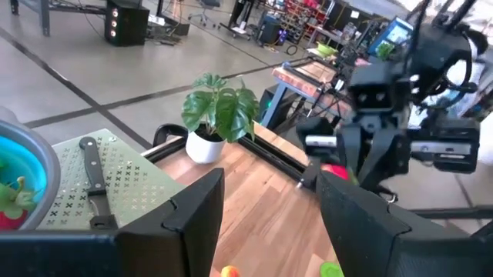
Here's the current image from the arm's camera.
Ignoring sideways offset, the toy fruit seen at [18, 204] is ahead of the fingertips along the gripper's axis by 9.8 centimetres.
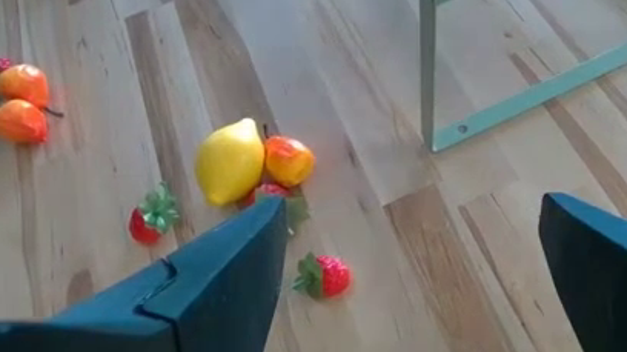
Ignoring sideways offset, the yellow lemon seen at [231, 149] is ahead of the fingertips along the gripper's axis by 19.2 centimetres.
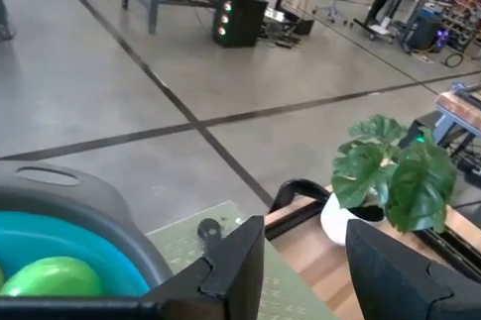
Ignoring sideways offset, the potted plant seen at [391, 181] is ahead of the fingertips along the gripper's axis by 28.1 centimetres.
